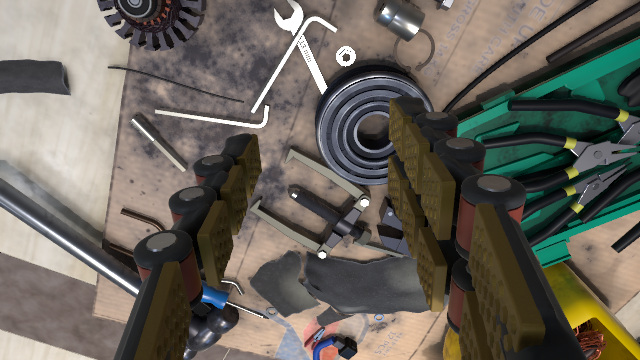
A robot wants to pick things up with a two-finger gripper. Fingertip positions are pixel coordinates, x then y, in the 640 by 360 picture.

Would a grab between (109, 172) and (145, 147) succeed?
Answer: No

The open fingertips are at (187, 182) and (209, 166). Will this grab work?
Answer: No

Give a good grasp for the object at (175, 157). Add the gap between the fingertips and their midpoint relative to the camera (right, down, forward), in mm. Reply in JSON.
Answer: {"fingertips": [[153, 150], [172, 134]], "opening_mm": 31, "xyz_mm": [-170, -41, 458]}

